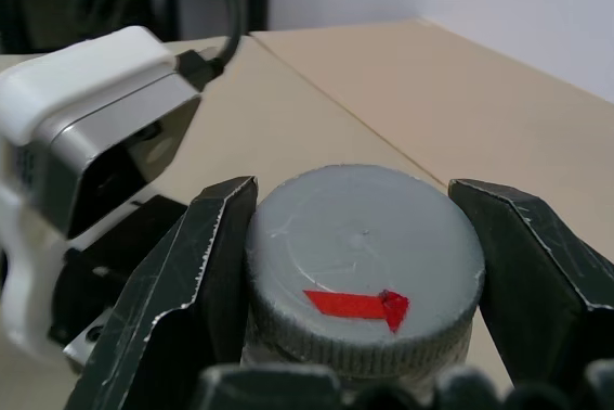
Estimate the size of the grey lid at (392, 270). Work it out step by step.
True size ≈ 4.2 cm
Edges: (249, 270), (483, 270)
Size in pixels = 483 - 249 = 234 px
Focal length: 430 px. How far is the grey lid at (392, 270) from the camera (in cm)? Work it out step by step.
Distance = focal length * true size / size in pixels = 430 * 4.2 / 234 = 7.7 cm
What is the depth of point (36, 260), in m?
0.133
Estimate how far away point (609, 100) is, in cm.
63.9
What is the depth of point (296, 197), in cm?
9.1
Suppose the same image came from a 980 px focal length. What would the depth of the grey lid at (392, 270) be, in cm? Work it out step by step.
Distance = focal length * true size / size in pixels = 980 * 4.2 / 234 = 17.6 cm
